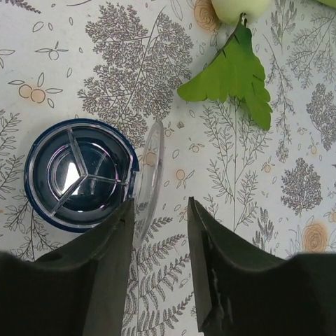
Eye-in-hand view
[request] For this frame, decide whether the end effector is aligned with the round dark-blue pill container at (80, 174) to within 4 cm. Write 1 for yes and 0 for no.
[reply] 0
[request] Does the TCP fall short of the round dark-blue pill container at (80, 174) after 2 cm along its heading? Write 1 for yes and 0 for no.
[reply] 1
